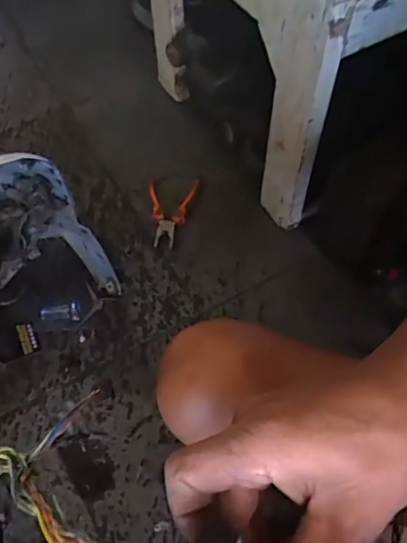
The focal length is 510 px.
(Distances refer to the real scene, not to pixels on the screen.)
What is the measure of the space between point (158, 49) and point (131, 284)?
51.6 centimetres

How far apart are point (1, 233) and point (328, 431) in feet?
2.46

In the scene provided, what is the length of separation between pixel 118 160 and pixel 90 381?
1.443 feet

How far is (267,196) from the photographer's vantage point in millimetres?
921

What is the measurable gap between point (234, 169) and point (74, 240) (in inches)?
12.92

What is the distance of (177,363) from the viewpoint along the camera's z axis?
386 mm

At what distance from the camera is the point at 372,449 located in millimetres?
220

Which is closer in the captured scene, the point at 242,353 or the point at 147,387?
the point at 242,353

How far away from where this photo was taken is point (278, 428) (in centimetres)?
21.9

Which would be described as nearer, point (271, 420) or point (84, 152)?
point (271, 420)

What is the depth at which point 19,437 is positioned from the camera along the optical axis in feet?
2.46

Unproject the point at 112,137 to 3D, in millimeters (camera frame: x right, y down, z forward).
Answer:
(-181, -261, 1015)

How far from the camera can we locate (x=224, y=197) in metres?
0.99

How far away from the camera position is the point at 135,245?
919 mm

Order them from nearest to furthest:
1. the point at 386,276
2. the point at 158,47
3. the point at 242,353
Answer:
1. the point at 242,353
2. the point at 386,276
3. the point at 158,47

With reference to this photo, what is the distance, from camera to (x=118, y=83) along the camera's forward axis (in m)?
1.09

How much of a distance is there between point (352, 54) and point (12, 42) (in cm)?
95.0

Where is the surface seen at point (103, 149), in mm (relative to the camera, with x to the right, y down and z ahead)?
(-198, -237, 1009)

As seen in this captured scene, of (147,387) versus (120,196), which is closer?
(147,387)

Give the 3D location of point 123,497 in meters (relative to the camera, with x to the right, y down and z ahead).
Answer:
(-0.114, 0.323, 0.701)

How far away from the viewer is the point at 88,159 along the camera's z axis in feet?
3.38

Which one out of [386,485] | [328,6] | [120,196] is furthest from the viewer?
[120,196]

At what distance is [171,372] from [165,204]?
663mm
